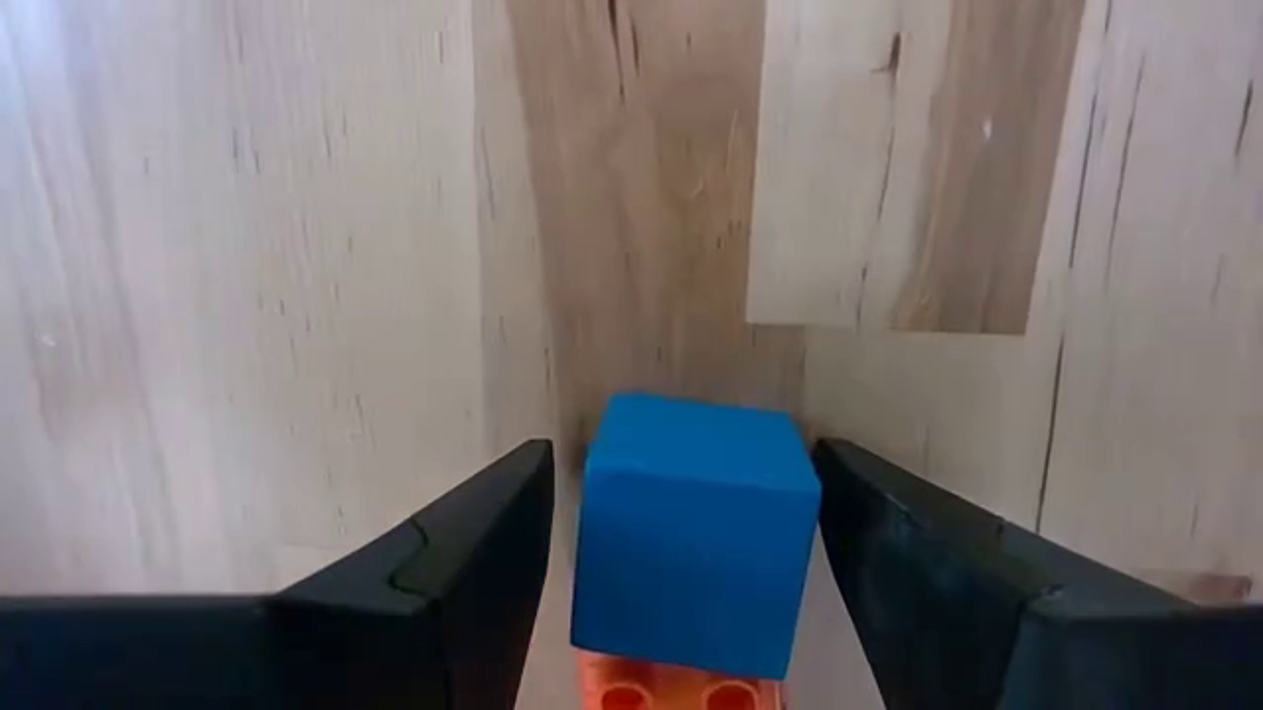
Q: Jaw opening for the small blue brick?
A: 0.030 m or so.
Q: What's the camera's distance to the small blue brick?
A: About 0.083 m from the camera.
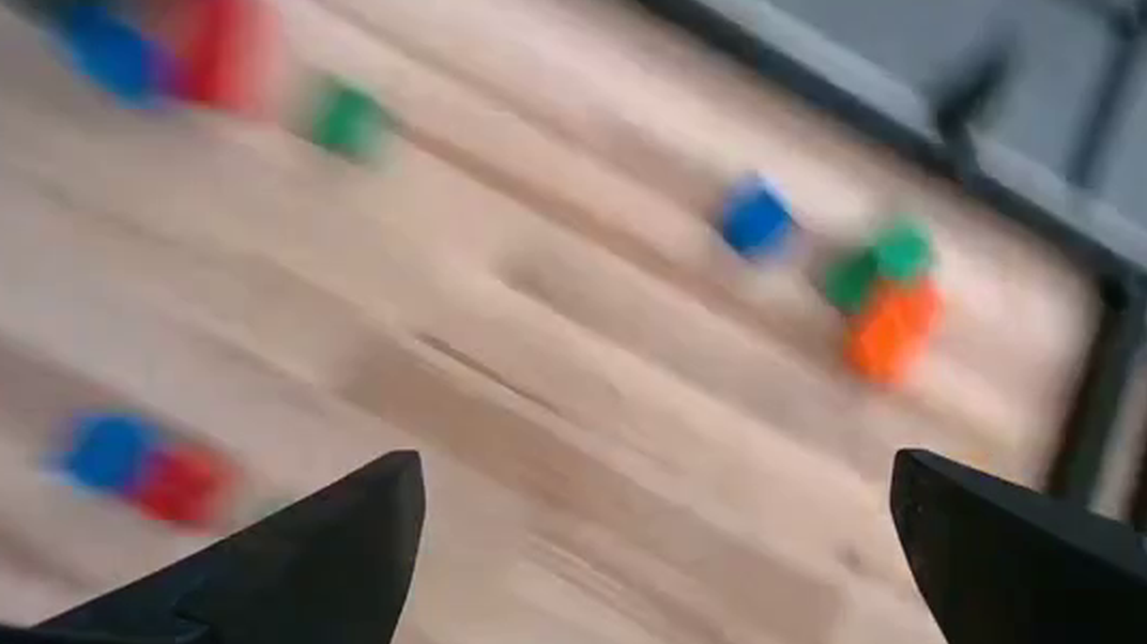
Q: Jaw opening for the blue block at pixel column 118, row 439?
A: 0.034 m or so.
Q: What's the camera's distance to the blue block at pixel column 118, row 439?
A: About 0.309 m from the camera.
